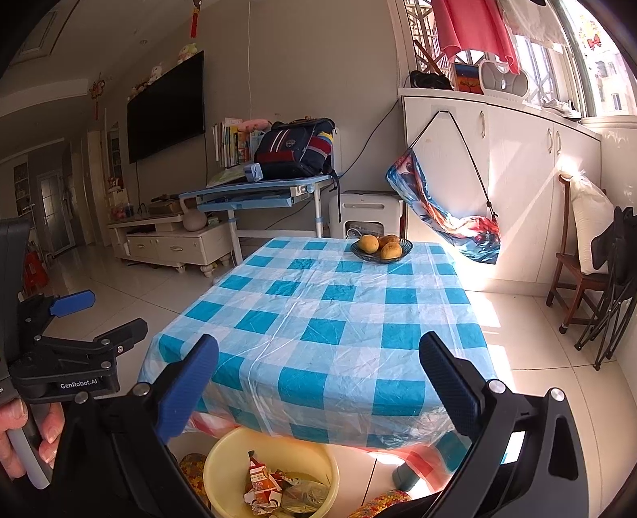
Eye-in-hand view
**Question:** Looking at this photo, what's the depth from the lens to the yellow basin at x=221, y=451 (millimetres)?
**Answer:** Looking through the camera, the yellow basin at x=221, y=451 is about 304 millimetres away.

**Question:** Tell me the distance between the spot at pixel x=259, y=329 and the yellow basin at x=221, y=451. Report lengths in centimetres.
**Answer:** The actual distance between the spot at pixel x=259, y=329 and the yellow basin at x=221, y=451 is close to 24.1 centimetres.

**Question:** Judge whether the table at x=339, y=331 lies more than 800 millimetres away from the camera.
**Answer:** no

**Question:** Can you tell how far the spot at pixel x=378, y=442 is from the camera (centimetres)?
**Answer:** The distance from the camera to the spot at pixel x=378, y=442 is 26.1 centimetres.

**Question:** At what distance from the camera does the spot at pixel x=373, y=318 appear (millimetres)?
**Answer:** The spot at pixel x=373, y=318 has a depth from the camera of 357 millimetres.

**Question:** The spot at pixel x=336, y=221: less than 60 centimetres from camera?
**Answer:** no

